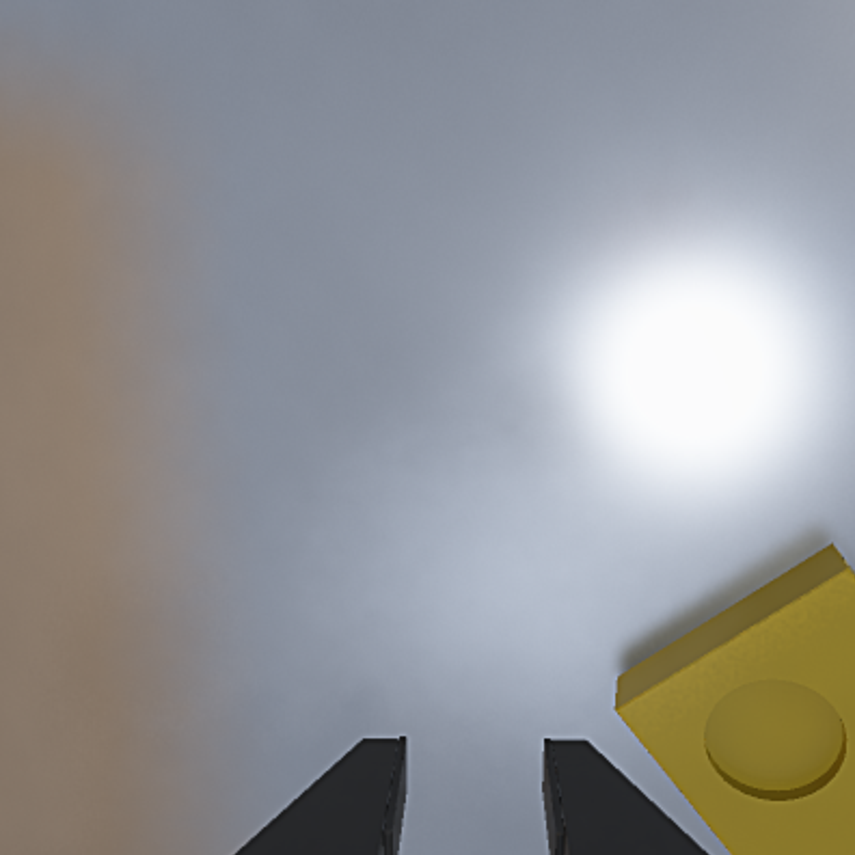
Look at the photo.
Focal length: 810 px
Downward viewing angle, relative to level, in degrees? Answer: 71°
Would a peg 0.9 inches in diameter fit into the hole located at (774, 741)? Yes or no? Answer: yes
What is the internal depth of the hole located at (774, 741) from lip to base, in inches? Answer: 0.2 inches
